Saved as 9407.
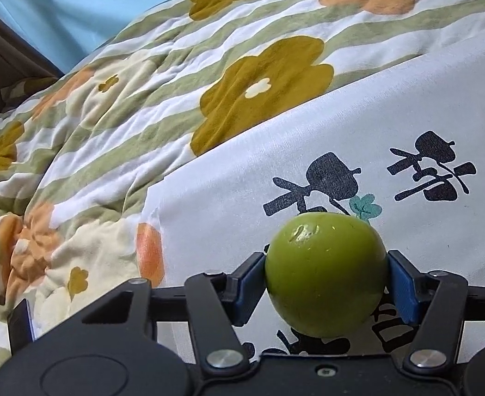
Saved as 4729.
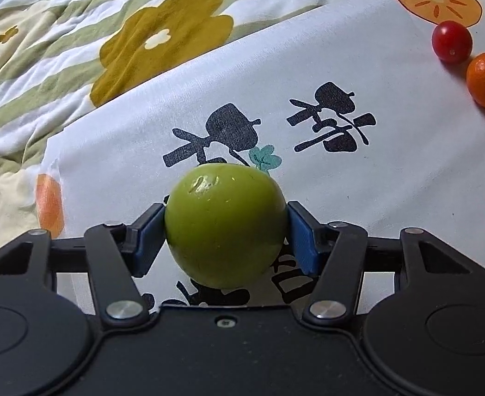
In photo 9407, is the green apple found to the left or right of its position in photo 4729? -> right
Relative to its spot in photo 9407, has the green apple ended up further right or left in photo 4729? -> left
